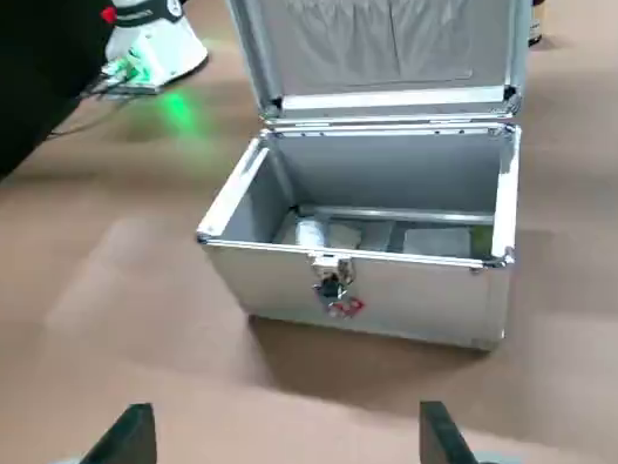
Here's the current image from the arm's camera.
depth to the spot at pixel (310, 153) (millimeters):
479
depth to the spot at pixel (201, 278) (millimeters):
526
depth to the spot at pixel (24, 417) (millimeters):
457
depth to the spot at pixel (199, 67) (millimeters):
942
depth to the spot at pixel (463, 190) (millimeters):
455
depth to the spot at pixel (372, 443) (millimeters):
353
estimated depth of the spot at pixel (572, 328) (millimeters):
373
